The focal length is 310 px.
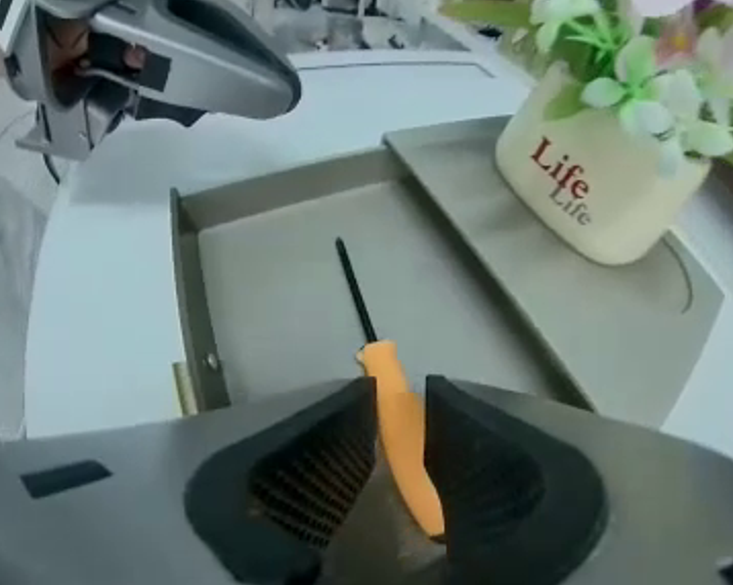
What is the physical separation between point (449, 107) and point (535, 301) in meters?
0.287

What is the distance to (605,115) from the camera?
0.104m

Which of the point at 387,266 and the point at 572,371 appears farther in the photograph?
the point at 387,266

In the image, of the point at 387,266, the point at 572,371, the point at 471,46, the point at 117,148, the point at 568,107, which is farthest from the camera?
the point at 471,46

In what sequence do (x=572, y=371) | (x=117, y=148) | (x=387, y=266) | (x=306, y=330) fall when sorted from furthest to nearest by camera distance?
(x=117, y=148), (x=387, y=266), (x=306, y=330), (x=572, y=371)

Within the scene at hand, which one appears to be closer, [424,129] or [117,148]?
[424,129]

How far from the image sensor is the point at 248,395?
15.8 centimetres

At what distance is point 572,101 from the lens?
0.076 meters

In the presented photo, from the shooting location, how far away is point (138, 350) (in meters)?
0.165

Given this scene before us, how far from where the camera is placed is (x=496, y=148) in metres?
0.184

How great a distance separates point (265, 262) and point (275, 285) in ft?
0.059

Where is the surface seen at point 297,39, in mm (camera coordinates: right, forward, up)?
(-620, 1993, 2020)

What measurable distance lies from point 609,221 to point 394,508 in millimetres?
177

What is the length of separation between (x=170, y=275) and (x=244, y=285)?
0.179 ft

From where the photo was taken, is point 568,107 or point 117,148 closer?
point 568,107

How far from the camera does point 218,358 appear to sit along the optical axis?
16.0 cm

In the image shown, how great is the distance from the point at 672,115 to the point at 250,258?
0.710 ft

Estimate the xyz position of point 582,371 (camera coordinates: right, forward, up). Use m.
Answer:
(0.098, 0.126, -0.041)

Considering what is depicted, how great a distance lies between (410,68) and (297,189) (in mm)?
305

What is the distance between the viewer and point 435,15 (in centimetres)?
111.6

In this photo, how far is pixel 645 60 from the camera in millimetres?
53

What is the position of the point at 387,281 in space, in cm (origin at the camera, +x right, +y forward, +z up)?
(1.3, 19.4, 0.7)

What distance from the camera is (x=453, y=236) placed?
0.211 metres
